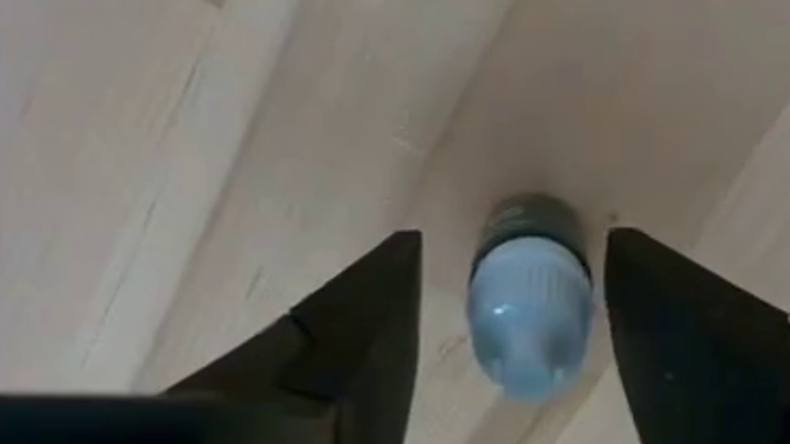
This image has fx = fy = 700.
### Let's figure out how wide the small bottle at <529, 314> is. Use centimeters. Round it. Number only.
2

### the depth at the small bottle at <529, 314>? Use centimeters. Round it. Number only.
9

